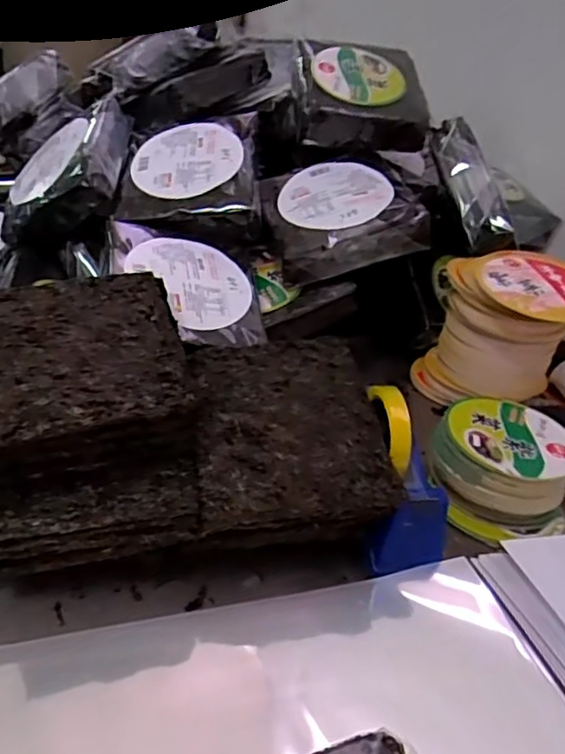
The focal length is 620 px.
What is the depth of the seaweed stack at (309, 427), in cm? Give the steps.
Opposite edges: (198, 480), (401, 480)
Physical size ~ 19.6 cm
Apparent size = 401 - 198 = 203 px
Distance from the camera = focal length * physical size / apparent size = 620 * 19.6 / 203 = 59.9 cm
